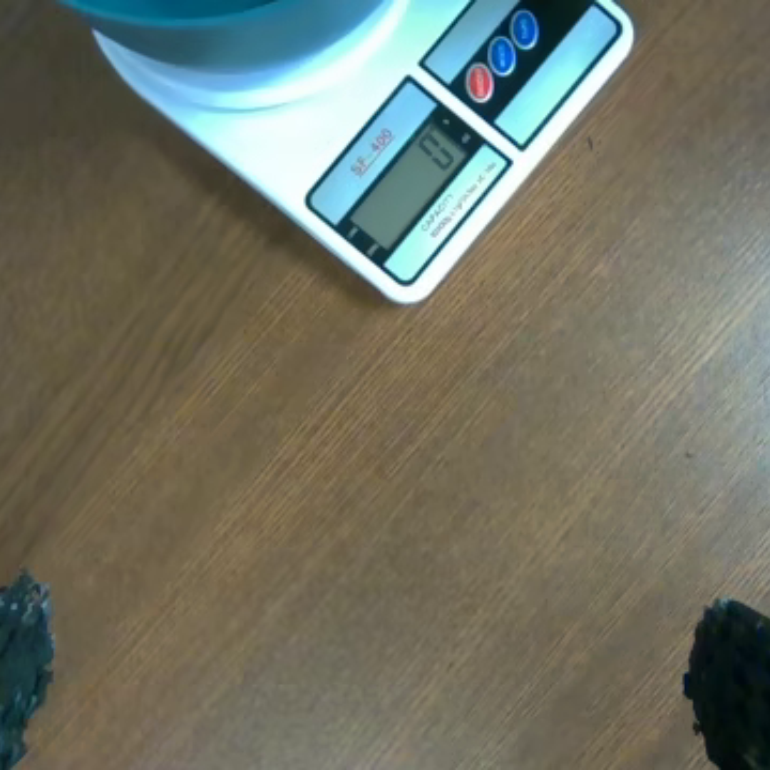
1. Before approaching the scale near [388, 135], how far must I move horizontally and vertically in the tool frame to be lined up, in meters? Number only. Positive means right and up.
(+0.003, +0.039)
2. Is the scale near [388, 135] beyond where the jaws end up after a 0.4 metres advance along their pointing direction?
No.
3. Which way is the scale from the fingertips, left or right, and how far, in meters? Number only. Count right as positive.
+0.003
